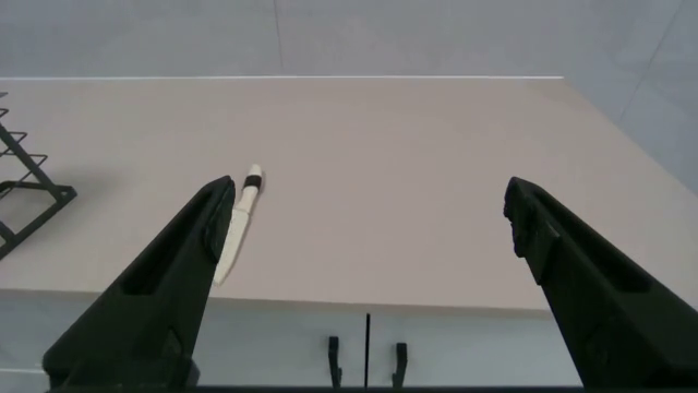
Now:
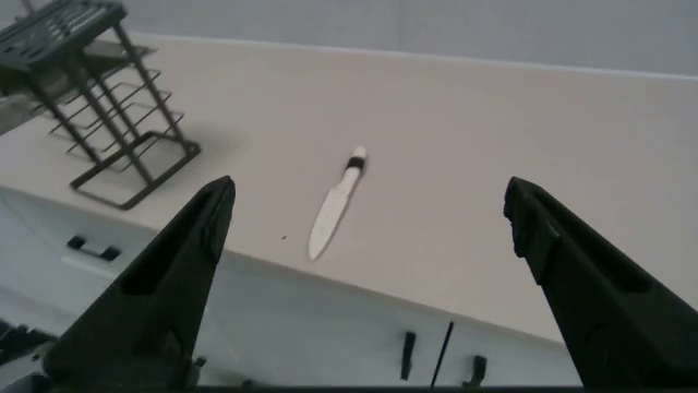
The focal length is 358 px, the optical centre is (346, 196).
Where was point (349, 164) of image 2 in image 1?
[246, 183]
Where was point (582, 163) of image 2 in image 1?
[454, 152]
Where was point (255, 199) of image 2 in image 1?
[147, 234]
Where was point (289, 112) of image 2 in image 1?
[175, 143]
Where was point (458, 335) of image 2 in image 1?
[377, 326]
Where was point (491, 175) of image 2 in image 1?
[381, 173]
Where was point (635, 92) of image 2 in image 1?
[484, 91]
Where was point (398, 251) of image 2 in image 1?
[306, 257]
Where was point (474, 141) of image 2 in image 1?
[362, 146]
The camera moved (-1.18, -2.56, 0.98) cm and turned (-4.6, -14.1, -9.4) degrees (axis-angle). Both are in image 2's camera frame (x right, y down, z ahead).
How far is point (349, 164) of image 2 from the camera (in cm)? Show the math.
In image 1: (246, 183)
Lens distortion: small
Without the rotation = (246, 183) rotated by (4.6, 14.1, 9.4) degrees = (342, 146)
Parallax in y = 146 − 164 = -18 px
Pixels from centre = 146 − 196 = -50 px
Depth = (focal length × move down − pixels from centre × move ahead) ÷ parallax = (358 × (-2.56) − (-50) × 0.98) ÷ (-18) = (-916.48 − (-49)) ÷ (-18) = -867.48 ÷ (-18) = 48.2 cm
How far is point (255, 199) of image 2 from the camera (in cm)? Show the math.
In image 1: (147, 234)
Lens distortion: small
Without the rotation = (147, 234) rotated by (4.6, 14.1, 9.4) degrees = (249, 180)
Parallax in y = 180 − 199 = -19 px
Pixels from centre = 180 − 196 = -16 px
Depth = (focal length × move down − pixels from centre × move ahead) ÷ parallax = (358 × (-2.56) − (-16) × 0.98) ÷ (-19) = (-916.48 − (-15.68)) ÷ (-19) = -900.8 ÷ (-19) = 47.4 cm
